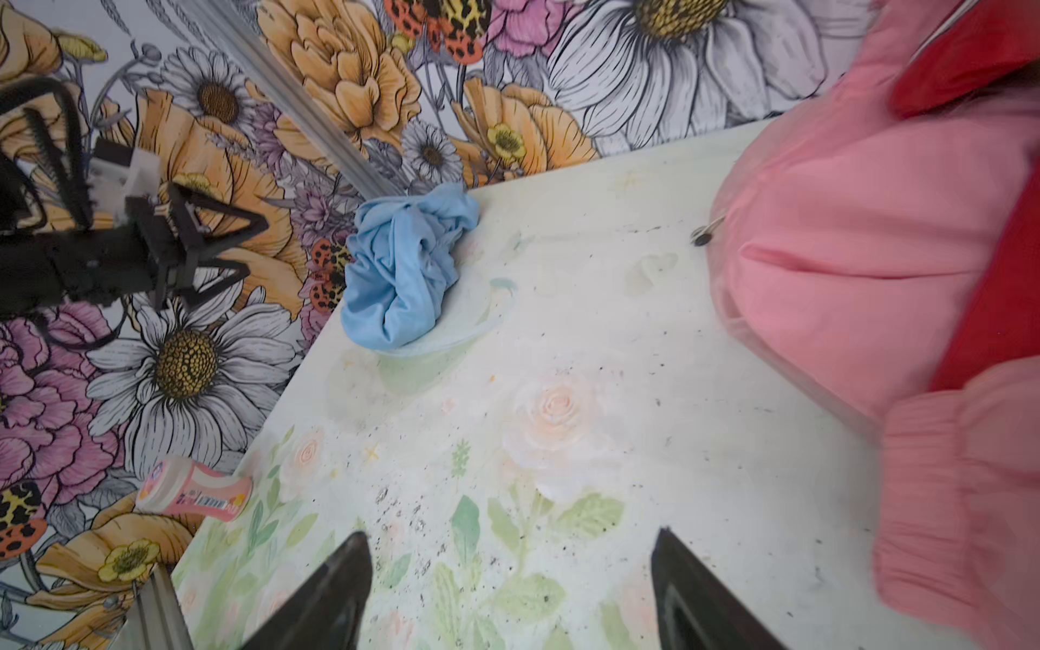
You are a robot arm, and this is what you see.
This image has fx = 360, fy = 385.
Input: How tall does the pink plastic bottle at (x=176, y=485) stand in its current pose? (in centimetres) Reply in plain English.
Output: The pink plastic bottle at (x=176, y=485) rises 10.7 cm from the work surface.
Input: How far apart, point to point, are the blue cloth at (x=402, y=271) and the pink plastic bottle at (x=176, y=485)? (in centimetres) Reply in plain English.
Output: The distance from the blue cloth at (x=402, y=271) to the pink plastic bottle at (x=176, y=485) is 37.9 cm.
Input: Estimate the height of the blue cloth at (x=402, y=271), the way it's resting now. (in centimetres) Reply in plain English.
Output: As it sits, the blue cloth at (x=402, y=271) is 10.3 cm tall.
